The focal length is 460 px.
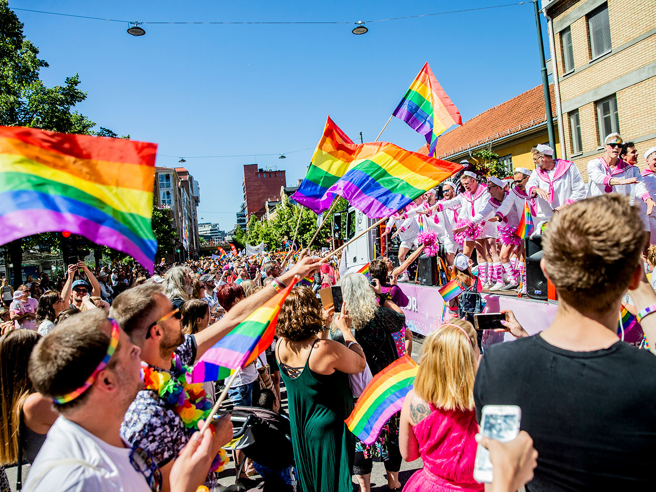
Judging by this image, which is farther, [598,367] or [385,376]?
[385,376]

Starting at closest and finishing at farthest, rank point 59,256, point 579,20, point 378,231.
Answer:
1. point 378,231
2. point 579,20
3. point 59,256

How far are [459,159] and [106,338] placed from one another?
90.2 feet

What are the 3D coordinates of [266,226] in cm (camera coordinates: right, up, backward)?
(-723, 235, -5433)

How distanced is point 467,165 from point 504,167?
10832mm

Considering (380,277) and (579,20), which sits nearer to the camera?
(380,277)

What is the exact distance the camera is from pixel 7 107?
1734 centimetres

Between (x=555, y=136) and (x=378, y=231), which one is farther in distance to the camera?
(x=555, y=136)

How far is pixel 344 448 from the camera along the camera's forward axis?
324cm

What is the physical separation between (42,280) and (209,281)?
14.3m

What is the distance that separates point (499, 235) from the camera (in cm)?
807

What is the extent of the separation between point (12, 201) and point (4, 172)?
0.15 m

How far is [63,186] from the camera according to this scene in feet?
6.98

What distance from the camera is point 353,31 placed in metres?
14.0

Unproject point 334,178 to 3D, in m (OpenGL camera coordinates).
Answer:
(0.07, 0.74, -5.10)

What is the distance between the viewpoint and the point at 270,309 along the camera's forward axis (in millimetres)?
2660

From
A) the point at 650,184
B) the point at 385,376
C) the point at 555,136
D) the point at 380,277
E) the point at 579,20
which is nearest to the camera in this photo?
the point at 385,376

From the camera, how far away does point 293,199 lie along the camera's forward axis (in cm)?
516

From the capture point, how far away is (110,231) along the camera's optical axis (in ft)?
7.04

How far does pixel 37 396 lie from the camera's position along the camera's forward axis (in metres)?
2.71

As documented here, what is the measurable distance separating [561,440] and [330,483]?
2.18 metres

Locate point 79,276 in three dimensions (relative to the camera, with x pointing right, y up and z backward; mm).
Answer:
(-5026, -622, -9216)

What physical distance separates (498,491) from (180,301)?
15.1ft
